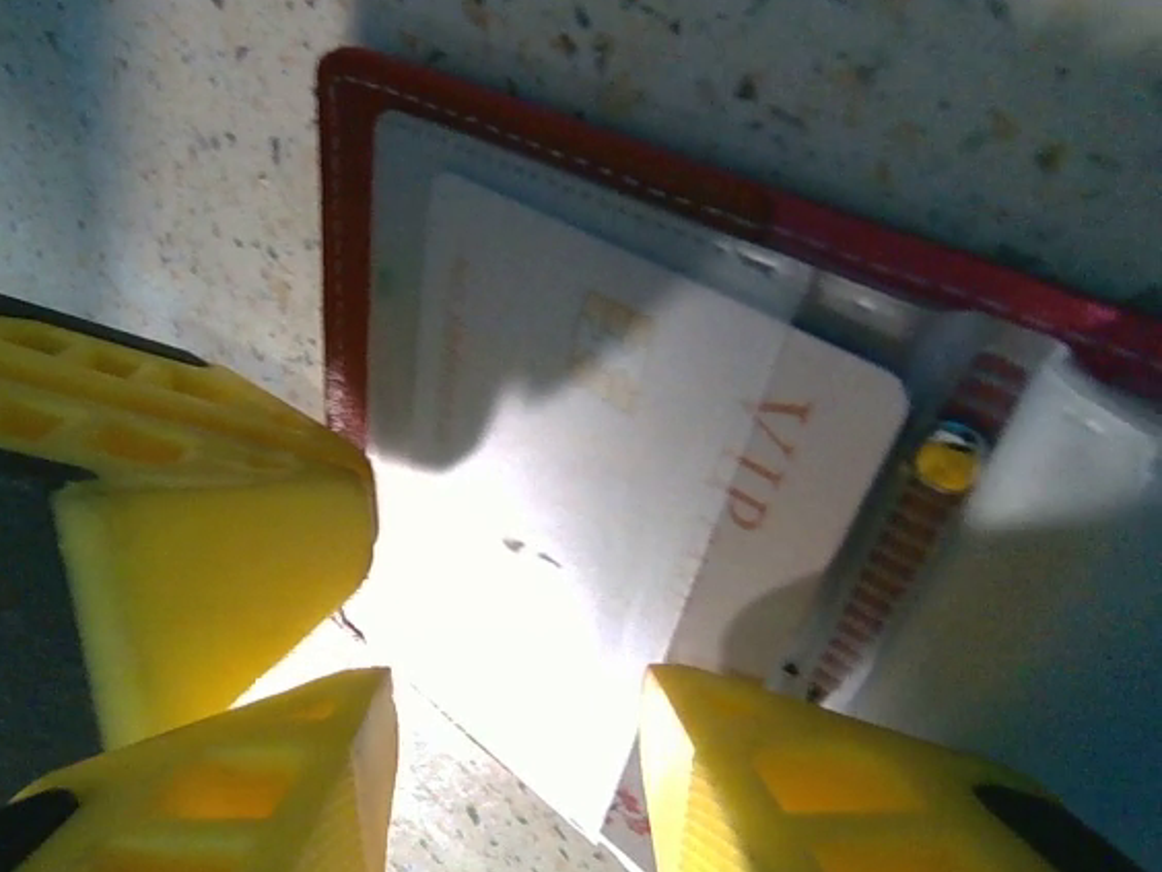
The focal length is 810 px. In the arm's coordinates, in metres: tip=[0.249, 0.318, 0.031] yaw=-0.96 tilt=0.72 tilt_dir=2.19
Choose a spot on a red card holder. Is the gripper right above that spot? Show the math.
Red card holder: pixel (343, 275)
Spot straight below the gripper: (593, 637)
Error right in the image ≈ -0.044 m
Error up in the image ≈ 0.040 m
Image right, in the arm's axes = (cos(yaw), sin(yaw)) = (cos(-0.96), sin(-0.96)) = (0.574, -0.819)
Image up, in the arm's axes = (-sin(yaw), cos(yaw)) = (0.819, 0.574)
Move = error right · image right + error up · image up = -0.044 · (0.574, -0.819) + 0.040 · (0.819, 0.574) = (0.008, 0.059) m
Target = tip + move = (0.249, 0.318) + (0.008, 0.059) = (0.257, 0.377) m
Distance to move = √(0.008² + 0.059²) = 0.060 m
Lined up (within 0.02 m)? 0.060 ≥ 0.02, so no
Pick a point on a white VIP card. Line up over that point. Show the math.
White VIP card: pixel (627, 440)
Spot straight below the gripper: (593, 637)
Error right in the image ≈ 0.003 m
Error up in the image ≈ 0.031 m
Image right, in the arm's axes = (cos(yaw), sin(yaw)) = (cos(-0.96), sin(-0.96)) = (0.574, -0.819)
Image up, in the arm's axes = (-sin(yaw), cos(yaw)) = (0.819, 0.574)
Move = error right · image right + error up · image up = 0.003 · (0.574, -0.819) + 0.031 · (0.819, 0.574) = (0.027, 0.015) m
Target = tip + move = (0.249, 0.318) + (0.027, 0.015) = (0.276, 0.333) m
Distance to move = √(0.027² + 0.015²) = 0.031 m
Lined up to begin with (within 0.02 m)? 0.031 ≥ 0.02, so no
